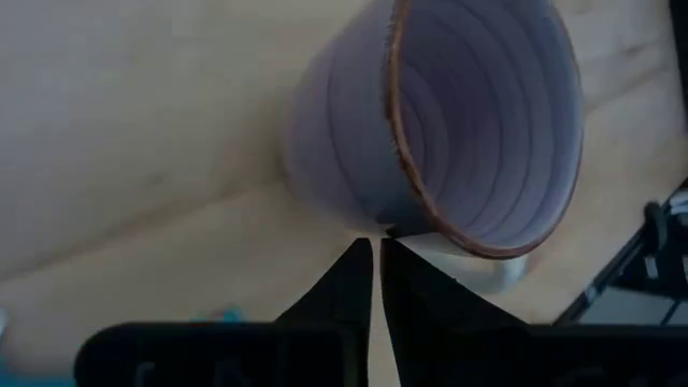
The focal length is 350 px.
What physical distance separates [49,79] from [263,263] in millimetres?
112

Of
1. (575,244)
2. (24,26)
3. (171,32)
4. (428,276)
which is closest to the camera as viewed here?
(428,276)

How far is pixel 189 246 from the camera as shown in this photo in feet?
0.502

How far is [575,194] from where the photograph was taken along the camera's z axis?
12.80 inches

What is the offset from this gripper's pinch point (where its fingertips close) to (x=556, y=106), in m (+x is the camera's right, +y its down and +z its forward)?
(0.060, -0.050, 0.007)

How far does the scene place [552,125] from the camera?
118 mm

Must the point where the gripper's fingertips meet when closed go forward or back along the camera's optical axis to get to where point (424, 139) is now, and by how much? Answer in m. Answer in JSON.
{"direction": "forward", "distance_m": 0.043}

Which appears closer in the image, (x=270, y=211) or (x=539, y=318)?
(x=270, y=211)

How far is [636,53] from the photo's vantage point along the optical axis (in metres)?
0.395

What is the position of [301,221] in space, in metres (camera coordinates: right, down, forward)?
(-0.023, 0.013, 0.181)

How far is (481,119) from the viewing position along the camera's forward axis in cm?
13.3

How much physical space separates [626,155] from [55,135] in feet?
1.613

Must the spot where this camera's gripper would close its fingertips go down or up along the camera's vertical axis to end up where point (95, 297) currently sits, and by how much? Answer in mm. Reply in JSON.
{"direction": "down", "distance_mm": 20}

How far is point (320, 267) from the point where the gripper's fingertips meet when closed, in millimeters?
83

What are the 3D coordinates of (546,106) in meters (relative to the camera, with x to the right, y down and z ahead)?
(0.068, -0.031, 0.118)

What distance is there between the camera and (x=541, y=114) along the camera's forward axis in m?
0.119

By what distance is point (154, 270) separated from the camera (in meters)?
0.146

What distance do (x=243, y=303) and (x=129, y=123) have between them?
3.67 inches

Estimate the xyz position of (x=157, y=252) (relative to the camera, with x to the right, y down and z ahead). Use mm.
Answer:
(-80, 23, 146)

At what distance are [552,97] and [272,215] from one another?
0.418ft

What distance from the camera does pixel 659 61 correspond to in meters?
0.429

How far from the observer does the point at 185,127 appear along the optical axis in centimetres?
15.2

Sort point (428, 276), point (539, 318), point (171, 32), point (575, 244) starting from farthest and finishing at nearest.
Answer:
point (575, 244)
point (539, 318)
point (171, 32)
point (428, 276)

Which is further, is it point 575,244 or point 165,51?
point 575,244

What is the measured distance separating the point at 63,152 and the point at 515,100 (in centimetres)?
16.8

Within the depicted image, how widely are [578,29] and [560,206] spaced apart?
0.312 m

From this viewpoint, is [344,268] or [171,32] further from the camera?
[171,32]
